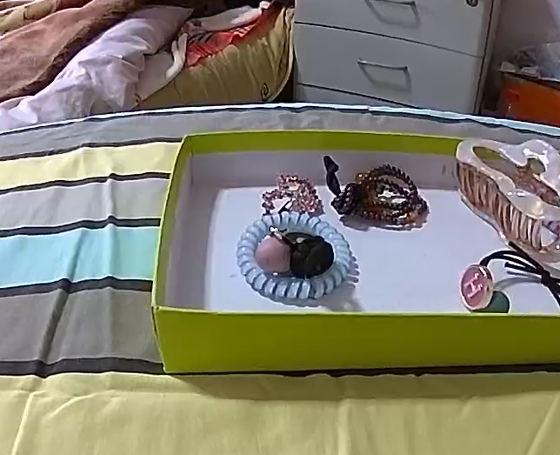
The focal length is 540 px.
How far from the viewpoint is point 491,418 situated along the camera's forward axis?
0.187m

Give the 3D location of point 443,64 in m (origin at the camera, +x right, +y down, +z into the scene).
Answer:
(0.315, -0.333, 0.993)

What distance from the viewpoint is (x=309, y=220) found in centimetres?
26.6

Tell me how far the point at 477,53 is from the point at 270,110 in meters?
0.703

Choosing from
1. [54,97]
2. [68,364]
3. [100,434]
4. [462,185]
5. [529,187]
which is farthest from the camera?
[54,97]

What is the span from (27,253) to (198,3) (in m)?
0.870

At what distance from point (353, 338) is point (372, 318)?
0.012 meters

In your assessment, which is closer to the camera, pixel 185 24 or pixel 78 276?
pixel 78 276

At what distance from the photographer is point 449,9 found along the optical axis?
3.038 ft

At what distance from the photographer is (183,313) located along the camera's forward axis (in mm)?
182

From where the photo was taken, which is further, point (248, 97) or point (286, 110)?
point (248, 97)

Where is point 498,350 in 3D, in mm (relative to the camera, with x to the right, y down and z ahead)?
(89, 46, 201)

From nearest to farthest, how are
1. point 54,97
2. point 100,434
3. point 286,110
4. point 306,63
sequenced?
1. point 100,434
2. point 286,110
3. point 54,97
4. point 306,63

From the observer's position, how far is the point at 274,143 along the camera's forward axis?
0.310 metres

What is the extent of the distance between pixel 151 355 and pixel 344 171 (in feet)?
0.546

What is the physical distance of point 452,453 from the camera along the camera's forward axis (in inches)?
6.86

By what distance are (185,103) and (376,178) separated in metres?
0.659

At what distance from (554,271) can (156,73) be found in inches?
28.74

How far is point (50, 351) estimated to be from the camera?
8.18 inches

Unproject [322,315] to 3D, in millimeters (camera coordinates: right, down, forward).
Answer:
(15, 30, 184)

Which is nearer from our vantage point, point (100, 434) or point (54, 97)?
point (100, 434)

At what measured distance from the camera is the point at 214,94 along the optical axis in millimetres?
950

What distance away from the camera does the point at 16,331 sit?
21.8 centimetres
